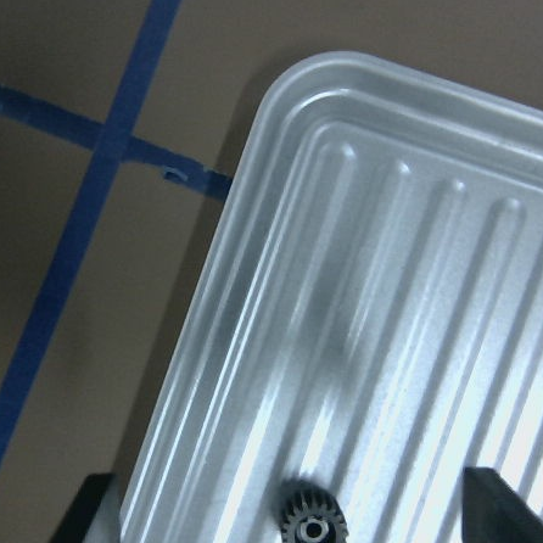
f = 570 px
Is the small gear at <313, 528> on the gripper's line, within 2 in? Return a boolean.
true
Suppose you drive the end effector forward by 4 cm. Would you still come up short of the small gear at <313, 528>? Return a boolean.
false
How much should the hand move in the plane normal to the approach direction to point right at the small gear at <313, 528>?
0.4 in right, 1.0 in down
